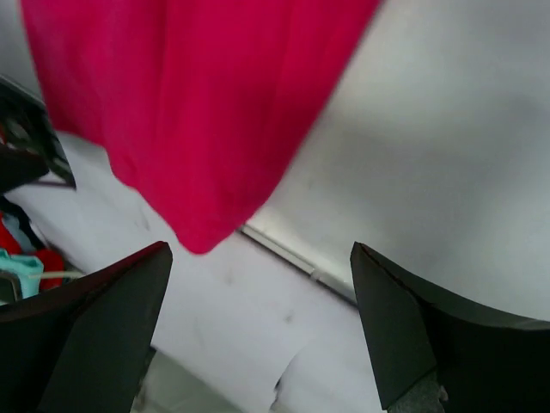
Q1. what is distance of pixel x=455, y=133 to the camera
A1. 127 mm

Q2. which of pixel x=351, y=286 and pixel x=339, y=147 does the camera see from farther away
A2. Pixel x=351, y=286

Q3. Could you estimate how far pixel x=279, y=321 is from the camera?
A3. 315 mm

